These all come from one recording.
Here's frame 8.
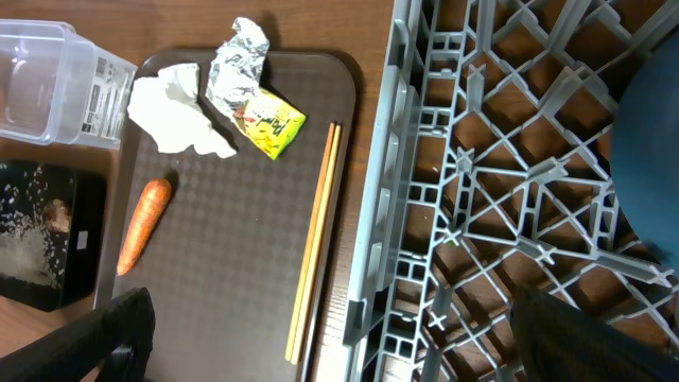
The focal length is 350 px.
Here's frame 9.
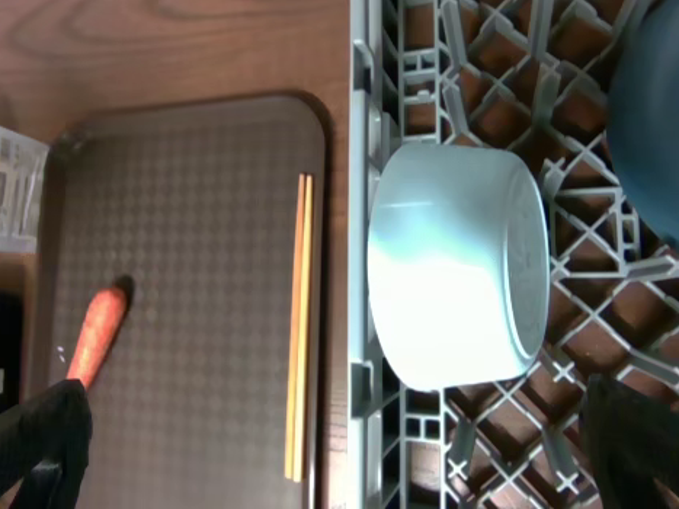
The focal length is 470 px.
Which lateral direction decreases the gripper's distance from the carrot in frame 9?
Left.

